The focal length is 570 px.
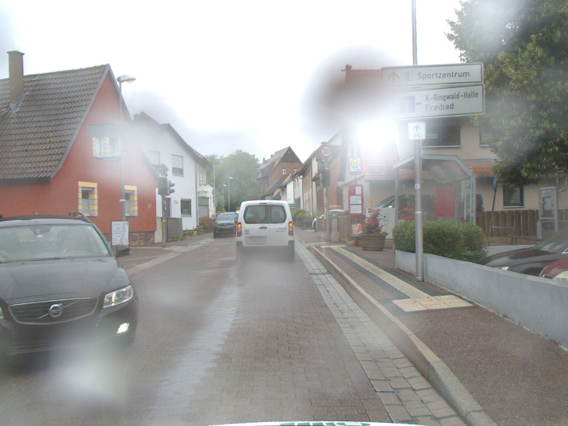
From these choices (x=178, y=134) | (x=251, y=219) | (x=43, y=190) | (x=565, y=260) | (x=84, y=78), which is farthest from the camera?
(x=178, y=134)

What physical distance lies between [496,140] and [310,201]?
5312cm

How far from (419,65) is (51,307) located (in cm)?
716

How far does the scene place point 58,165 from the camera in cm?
2309

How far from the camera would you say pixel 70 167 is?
23951 mm

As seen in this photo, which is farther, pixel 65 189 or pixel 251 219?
pixel 65 189

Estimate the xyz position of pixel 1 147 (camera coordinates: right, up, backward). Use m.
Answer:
(-12.28, 2.71, -25.16)

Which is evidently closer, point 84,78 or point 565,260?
point 565,260

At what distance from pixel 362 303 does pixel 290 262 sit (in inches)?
298

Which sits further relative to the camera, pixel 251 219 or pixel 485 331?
pixel 251 219

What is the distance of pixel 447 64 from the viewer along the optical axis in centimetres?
988

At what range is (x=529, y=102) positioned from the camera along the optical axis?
44.1ft

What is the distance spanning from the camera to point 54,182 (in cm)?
2304

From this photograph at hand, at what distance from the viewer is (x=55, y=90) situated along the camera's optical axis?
2673 centimetres

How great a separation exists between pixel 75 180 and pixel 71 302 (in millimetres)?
19822

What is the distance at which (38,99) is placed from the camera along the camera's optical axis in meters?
26.6

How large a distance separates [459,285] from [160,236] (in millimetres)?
23890

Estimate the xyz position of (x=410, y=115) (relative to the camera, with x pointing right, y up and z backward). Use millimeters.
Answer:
(2224, 1621, -9989)

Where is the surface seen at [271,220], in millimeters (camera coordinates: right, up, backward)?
(-371, -212, -16595)

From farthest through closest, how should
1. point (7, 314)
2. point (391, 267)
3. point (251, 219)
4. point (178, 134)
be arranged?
1. point (178, 134)
2. point (251, 219)
3. point (391, 267)
4. point (7, 314)

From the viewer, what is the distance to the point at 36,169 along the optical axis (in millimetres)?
23224

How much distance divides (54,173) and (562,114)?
1822 cm

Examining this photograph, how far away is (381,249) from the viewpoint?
1792cm
